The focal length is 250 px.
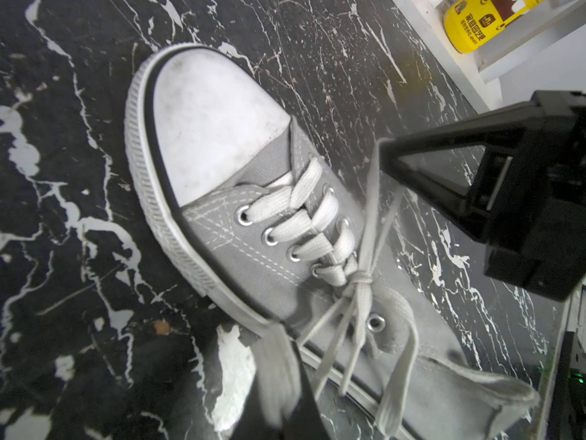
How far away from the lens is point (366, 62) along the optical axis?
25.1 cm

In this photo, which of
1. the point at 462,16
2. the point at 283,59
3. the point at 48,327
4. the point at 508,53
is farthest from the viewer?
the point at 508,53

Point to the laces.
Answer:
(305, 224)

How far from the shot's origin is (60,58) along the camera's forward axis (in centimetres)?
10.2

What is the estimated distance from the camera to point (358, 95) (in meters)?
0.228

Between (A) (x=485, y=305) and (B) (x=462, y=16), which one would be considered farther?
(B) (x=462, y=16)

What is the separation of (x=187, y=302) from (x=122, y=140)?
76mm

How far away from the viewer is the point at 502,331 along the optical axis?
0.914ft

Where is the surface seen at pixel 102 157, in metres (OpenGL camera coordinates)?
(-0.084, 0.026, -0.103)

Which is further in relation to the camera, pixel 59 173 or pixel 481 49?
pixel 481 49

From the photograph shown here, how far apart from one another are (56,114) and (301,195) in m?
0.109

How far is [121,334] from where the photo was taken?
95 mm

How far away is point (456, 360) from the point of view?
15.7cm

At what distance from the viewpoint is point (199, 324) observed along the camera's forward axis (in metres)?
0.112

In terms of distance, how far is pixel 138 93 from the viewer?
0.309 ft

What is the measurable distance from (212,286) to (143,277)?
2.9 cm

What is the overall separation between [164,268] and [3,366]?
54mm

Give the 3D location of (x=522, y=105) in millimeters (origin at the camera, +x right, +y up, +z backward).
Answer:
(123, 58, -137)

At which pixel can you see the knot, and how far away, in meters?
[361, 281], 0.128 meters
